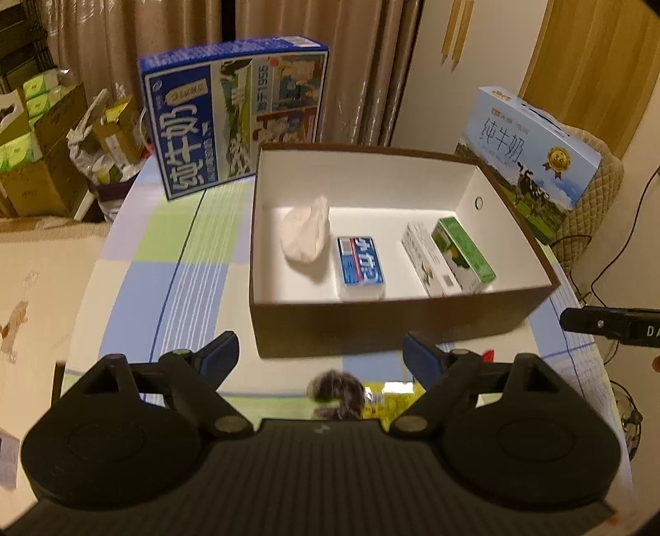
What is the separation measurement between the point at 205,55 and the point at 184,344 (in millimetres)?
364

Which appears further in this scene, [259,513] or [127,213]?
[127,213]

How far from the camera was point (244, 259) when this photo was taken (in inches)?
15.84

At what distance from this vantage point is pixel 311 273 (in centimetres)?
39.9

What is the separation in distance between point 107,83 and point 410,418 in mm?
1755

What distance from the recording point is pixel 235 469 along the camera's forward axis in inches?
1.79

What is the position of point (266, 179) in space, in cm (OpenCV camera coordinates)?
(-7.9, -11.6, 42.4)

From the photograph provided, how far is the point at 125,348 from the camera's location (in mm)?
299

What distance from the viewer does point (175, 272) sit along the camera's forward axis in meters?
0.376

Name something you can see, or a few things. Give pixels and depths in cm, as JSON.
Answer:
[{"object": "tabletop", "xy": [173, 280], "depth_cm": 36.7}]

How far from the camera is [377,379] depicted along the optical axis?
31.9 centimetres

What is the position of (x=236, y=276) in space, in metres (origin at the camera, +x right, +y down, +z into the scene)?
(-0.109, 0.019, 0.384)

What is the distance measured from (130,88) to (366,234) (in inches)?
58.23

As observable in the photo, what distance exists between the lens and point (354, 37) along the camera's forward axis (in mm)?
1068

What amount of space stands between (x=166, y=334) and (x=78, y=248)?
0.666m

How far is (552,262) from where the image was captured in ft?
1.537

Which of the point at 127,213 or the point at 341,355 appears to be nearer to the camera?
the point at 341,355

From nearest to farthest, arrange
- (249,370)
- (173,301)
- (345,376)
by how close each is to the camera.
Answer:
(345,376), (249,370), (173,301)
